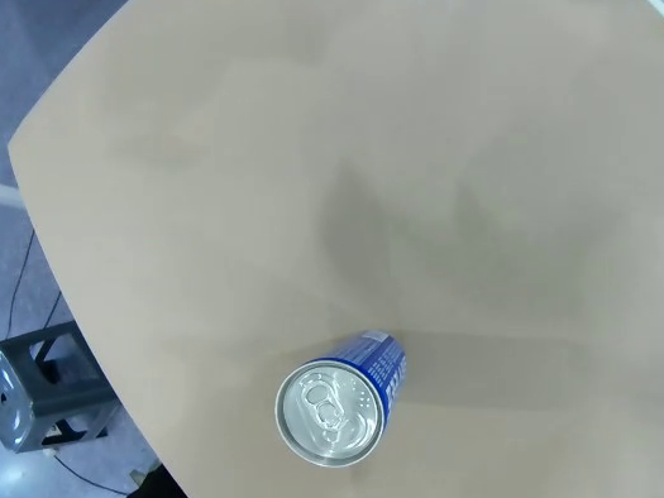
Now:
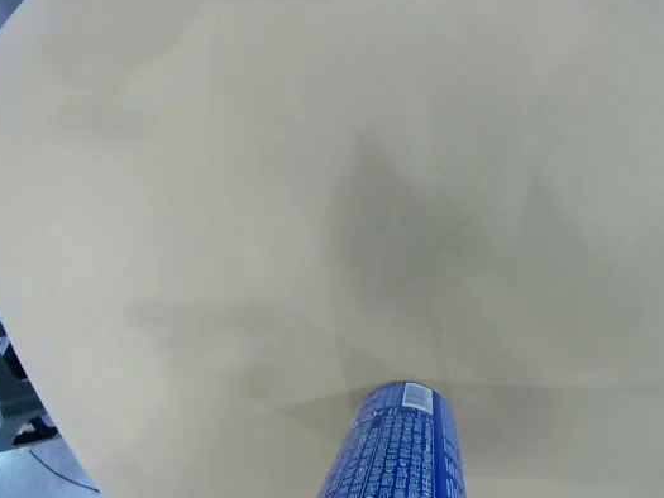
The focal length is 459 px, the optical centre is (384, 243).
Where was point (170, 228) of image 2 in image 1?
[209, 189]
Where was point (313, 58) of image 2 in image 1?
[308, 69]
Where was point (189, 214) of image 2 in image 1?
[223, 178]
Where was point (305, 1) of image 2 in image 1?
[302, 31]
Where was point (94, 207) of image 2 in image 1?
[151, 178]
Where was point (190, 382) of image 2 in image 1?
[218, 309]
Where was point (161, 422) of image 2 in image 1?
[192, 348]
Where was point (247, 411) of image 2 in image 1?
[260, 331]
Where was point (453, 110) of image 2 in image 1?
[402, 99]
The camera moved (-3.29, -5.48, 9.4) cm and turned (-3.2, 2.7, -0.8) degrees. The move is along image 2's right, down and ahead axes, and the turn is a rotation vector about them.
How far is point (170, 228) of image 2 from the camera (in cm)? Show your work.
Match in image 1: (209, 189)
Lens distortion: too large to triangulate
Depth ≈ 23.5 cm
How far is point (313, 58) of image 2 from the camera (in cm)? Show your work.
Match in image 1: (308, 69)
Lens distortion: too large to triangulate
Depth ≈ 20.7 cm
